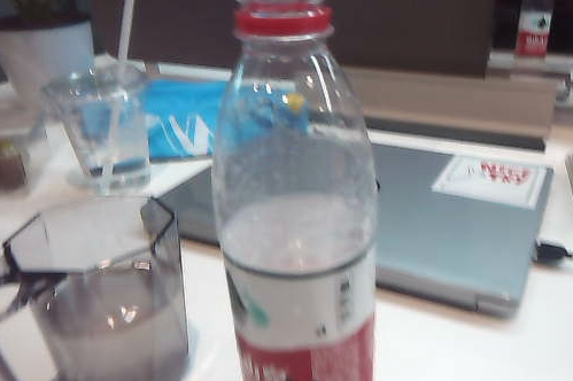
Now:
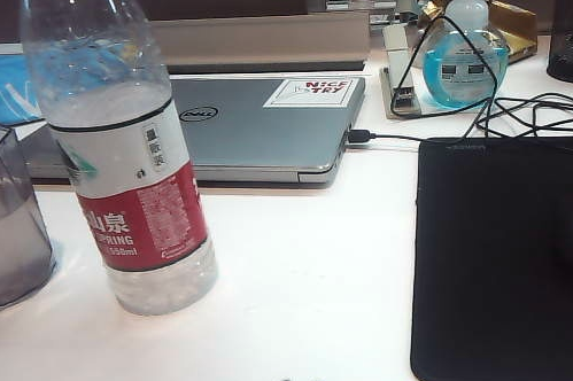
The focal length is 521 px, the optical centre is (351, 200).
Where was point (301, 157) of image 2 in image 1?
[481, 276]
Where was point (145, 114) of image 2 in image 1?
[344, 263]
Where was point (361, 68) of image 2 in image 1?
[541, 148]
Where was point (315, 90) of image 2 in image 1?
[493, 176]
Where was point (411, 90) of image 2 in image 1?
out of view
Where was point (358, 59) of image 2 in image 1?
[536, 135]
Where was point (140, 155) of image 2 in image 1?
[326, 312]
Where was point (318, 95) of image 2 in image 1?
[497, 185]
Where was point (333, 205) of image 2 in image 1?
[520, 355]
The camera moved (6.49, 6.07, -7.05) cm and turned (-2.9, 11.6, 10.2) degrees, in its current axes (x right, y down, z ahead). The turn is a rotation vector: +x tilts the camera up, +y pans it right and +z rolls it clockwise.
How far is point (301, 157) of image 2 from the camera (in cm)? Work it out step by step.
In image 1: (481, 276)
Lens distortion: small
Without the rotation = (481, 276) rotated by (2.9, -11.6, -10.2) degrees = (382, 233)
Shift in x = 382 − 301 = 81 px
Pixels from centre = 382 − 351 = 31 px
Depth = (focal length × move right − pixels from centre × move ahead) / shift = (521 × 6.49 − 31 × (-7.05)) / 81 = (3381.29 − (-218.55)) / 81 = 3599.84 / 81 = 44.4 cm
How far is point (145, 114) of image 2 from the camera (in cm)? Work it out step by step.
In image 1: (344, 263)
Lens distortion: small
Without the rotation = (344, 263) rotated by (2.9, -11.6, -10.2) degrees = (247, 247)
Shift in y = 247 − 114 = 133 px
Pixels from centre = 247 − 200 = 47 px
Depth = (focal length × move down − pixels from centre × move ahead) / shift = (521 × 6.07 − 47 × (-7.05)) / 133 = (3162.47 − (-331.35)) / 133 = 3493.82 / 133 = 26.3 cm
